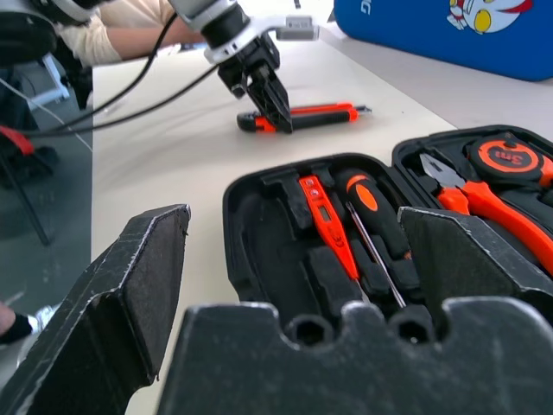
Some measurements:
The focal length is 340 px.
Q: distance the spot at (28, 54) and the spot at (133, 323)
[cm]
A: 34.1 cm
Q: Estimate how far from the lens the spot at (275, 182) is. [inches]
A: 11.6 in
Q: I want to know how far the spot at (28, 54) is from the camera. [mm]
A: 298 mm
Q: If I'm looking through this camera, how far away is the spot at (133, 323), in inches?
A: 2.4 in
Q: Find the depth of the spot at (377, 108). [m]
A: 0.415 m
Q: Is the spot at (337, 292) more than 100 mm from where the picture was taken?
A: Yes
